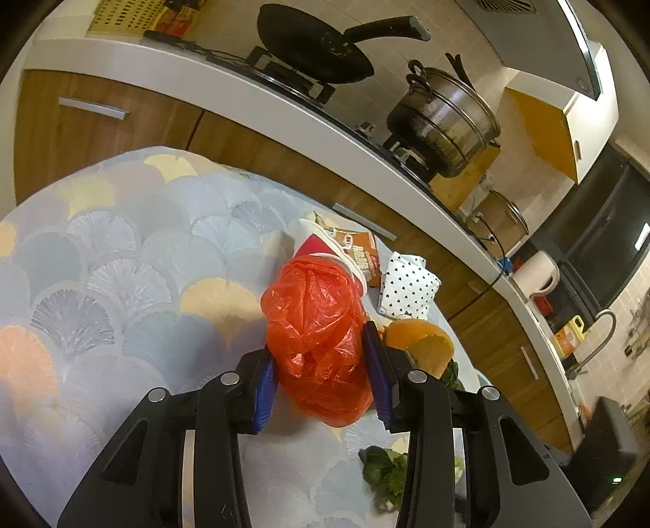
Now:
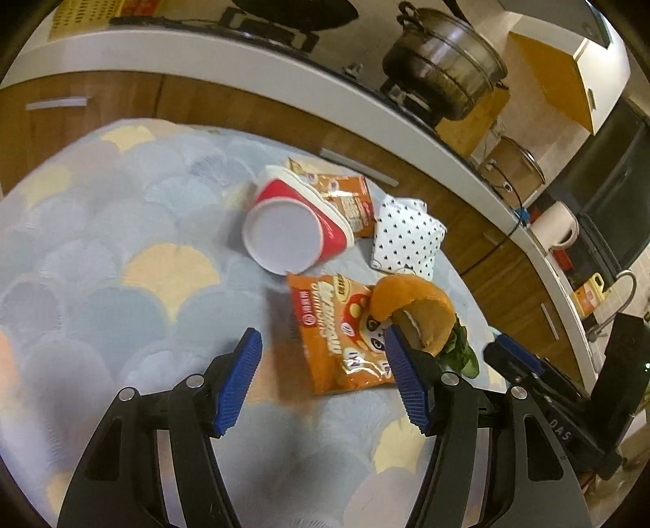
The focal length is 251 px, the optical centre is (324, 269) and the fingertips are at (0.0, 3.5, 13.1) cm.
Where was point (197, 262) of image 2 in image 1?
[245, 299]
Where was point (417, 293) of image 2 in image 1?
[429, 331]
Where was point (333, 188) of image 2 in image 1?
[348, 242]
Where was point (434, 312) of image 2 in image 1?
[432, 350]
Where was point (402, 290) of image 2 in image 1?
[417, 329]
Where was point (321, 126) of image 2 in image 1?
[337, 182]
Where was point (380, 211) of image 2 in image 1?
[388, 266]
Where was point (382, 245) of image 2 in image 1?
[389, 295]
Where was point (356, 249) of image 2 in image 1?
[367, 297]
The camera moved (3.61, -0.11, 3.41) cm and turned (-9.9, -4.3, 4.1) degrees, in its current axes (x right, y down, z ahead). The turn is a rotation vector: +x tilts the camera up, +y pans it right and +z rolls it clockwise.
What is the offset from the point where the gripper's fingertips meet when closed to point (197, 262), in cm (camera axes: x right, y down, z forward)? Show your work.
Same point in image 1: (245, 299)
Lens distortion: too large to triangulate
Depth by eye ~ 13.9 cm
Right of the camera ~ -7.8 cm
Down from the camera ~ -0.4 cm
From the fingertips = (right, down, depth) - fingertips = (-7.8, -0.4, 13.9) - (0.0, 3.5, 13.1) = (-7.8, -3.9, 0.8) cm
Between the fingers? no
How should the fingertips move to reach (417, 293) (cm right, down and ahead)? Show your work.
Same point in image 1: (429, 331)
Lens distortion: too large to triangulate
Depth by eye ~ 15.0 cm
Right of the camera ~ 5.8 cm
Down from the camera ~ 1.5 cm
From the fingertips = (right, down, depth) - fingertips = (5.8, 1.5, 15.0) - (0.0, 3.5, 13.1) = (5.8, -2.0, 1.9) cm
Between the fingers? no
